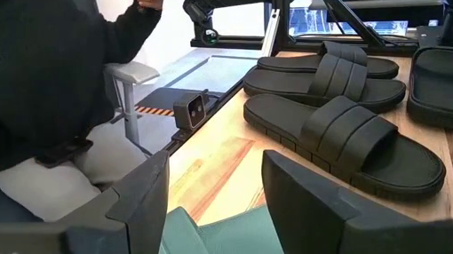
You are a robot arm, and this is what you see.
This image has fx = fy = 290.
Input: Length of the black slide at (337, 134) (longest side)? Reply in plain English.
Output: My estimate is 25.2 centimetres.
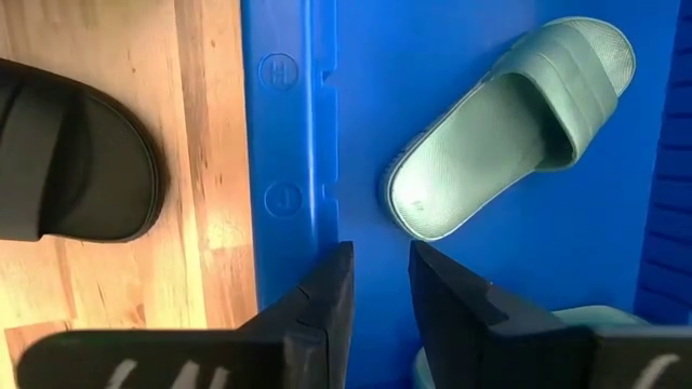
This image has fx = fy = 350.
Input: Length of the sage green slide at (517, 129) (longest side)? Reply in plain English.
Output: My estimate is 25.2 centimetres.
